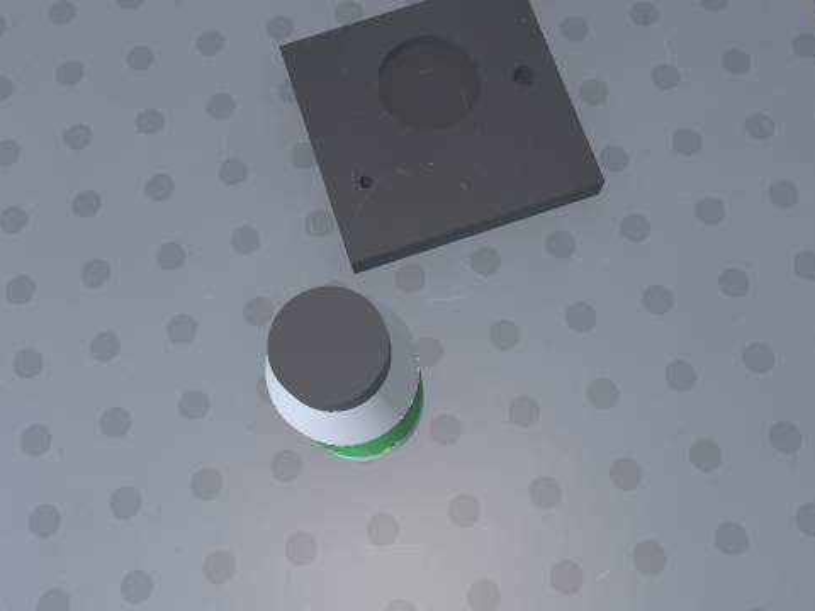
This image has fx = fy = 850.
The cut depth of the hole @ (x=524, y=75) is 1 cm.
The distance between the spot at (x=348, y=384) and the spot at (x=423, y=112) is 14 cm.
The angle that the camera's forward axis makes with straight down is 15°.
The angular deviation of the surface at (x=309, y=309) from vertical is 90°.
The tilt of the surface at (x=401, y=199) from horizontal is 0°.
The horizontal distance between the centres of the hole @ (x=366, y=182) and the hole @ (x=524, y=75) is 7 cm.
